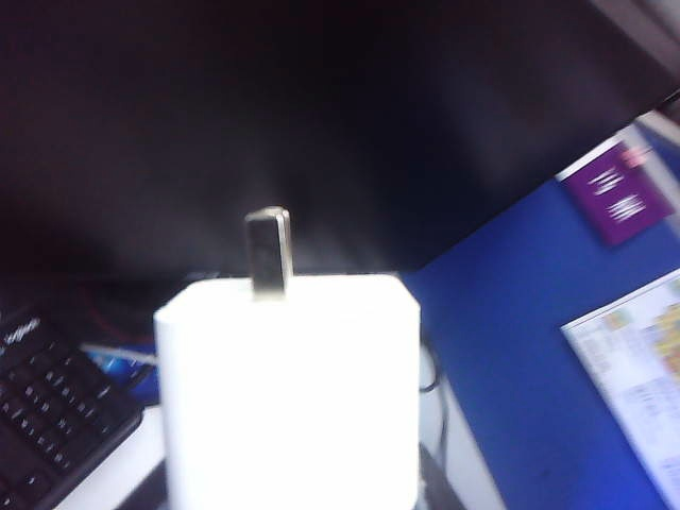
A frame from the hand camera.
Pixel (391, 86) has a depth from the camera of 28.0 centimetres.
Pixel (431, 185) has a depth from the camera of 40.9 centimetres.
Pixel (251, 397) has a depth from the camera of 8.1 centimetres.
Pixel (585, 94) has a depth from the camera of 34.8 centimetres.
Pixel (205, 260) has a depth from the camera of 41.2 centimetres.
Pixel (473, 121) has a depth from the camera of 33.8 centimetres.
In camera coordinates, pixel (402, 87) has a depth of 28.3 centimetres.
